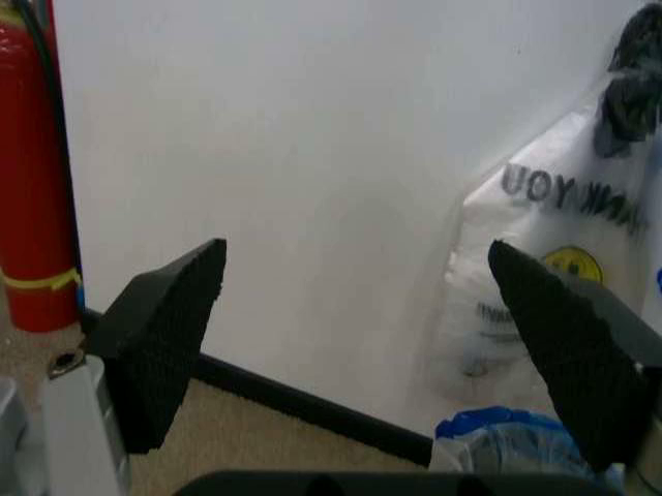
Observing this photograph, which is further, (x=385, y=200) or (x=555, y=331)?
(x=385, y=200)

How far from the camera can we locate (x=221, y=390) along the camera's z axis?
0.674 meters

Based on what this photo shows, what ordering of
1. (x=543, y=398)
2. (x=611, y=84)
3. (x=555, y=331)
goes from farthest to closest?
(x=543, y=398), (x=611, y=84), (x=555, y=331)

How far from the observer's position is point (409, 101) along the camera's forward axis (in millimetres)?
460

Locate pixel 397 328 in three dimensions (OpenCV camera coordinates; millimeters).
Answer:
(119, 97, 571)

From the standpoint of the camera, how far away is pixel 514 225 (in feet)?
1.462

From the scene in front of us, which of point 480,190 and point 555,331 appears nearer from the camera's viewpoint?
point 555,331

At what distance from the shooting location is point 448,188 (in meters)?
0.487

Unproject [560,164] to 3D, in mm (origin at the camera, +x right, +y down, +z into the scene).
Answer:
(293, -83, 418)

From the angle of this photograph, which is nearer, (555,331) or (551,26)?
(555,331)

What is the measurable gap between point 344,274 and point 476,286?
200 mm

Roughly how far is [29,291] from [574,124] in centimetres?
92.0

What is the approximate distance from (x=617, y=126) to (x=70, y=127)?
79.3 cm

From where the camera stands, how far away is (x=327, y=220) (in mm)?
533

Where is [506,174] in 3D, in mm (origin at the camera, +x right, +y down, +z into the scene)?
(238, -78, 444)

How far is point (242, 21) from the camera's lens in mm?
463

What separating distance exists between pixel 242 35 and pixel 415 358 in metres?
0.471

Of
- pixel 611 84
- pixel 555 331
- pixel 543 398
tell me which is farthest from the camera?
pixel 543 398

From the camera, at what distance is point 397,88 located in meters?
0.457

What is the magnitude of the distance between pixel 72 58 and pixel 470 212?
629 mm

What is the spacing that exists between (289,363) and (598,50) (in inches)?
22.73

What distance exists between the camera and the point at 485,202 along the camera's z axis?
0.456 m

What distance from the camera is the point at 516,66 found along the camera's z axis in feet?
1.395
